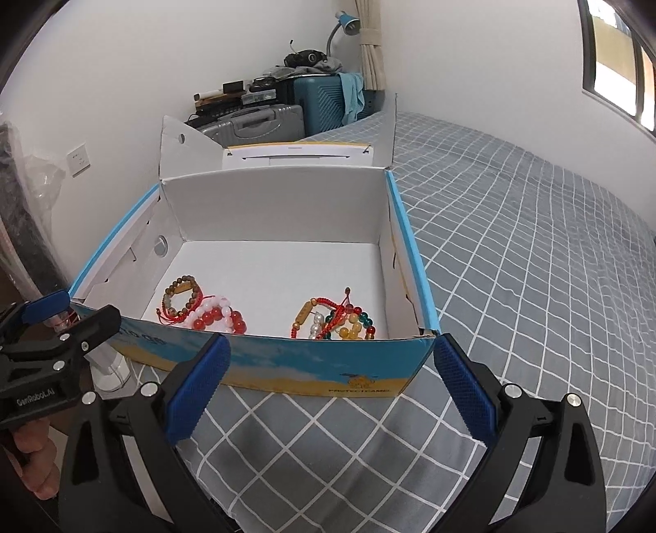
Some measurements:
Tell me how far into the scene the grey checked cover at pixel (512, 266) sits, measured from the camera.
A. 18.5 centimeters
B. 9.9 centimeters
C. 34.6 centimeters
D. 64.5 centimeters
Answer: C.
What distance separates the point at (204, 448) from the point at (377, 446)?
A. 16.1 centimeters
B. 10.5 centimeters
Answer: A.
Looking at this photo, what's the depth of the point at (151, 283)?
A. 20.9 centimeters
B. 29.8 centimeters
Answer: B.
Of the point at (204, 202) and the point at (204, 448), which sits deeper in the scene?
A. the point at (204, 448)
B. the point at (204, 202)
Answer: B.
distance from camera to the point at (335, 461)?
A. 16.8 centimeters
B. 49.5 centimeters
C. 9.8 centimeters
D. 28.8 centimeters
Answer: A.
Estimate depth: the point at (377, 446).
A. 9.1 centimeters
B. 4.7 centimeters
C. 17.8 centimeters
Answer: C.
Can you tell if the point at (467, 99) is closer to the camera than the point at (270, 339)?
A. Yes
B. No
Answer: B.
